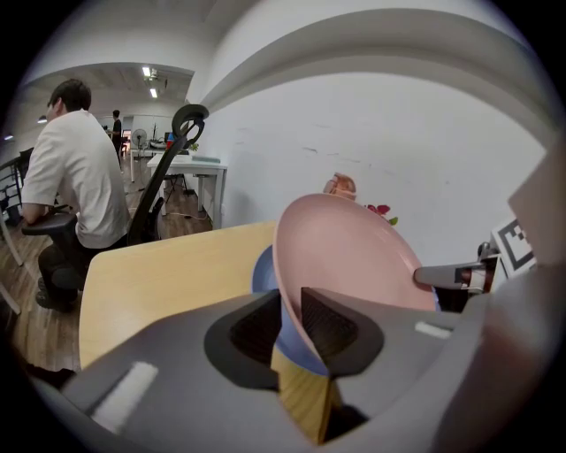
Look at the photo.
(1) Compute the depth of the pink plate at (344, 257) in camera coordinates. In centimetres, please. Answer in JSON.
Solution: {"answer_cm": 17.0}
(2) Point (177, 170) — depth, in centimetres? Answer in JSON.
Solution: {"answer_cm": 76.8}
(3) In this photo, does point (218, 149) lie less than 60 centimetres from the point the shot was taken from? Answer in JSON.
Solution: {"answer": false}
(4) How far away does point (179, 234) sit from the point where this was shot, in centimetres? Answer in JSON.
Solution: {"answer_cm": 122.0}
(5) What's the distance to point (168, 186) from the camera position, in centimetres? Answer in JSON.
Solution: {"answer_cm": 208.1}
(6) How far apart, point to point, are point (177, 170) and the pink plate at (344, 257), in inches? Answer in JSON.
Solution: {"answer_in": 44.8}
